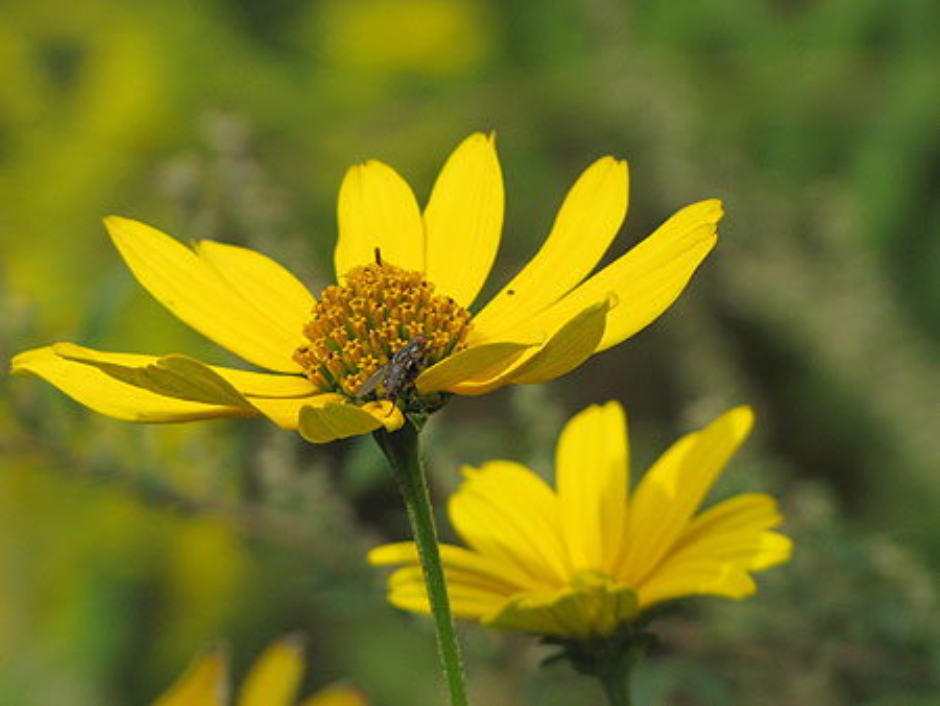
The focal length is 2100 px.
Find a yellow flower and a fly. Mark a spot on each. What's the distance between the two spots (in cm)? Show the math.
Yellow flower: at (389, 303), depth ≈ 19.3 cm
Fly: at (397, 370), depth ≈ 17.9 cm
Offset in the image plane ≈ 0.6 cm
Depth offset = 19.3 − 17.9 = 1.4 cm
Distance = √(offset in the image plane² + depth offset²) = √(0.6² + 1.4²) = 1.5 cm
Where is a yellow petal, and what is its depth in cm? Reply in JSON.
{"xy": [228, 374], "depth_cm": 19.0}
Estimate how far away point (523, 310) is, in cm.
19.0
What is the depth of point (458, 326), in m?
0.193
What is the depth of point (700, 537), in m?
0.195
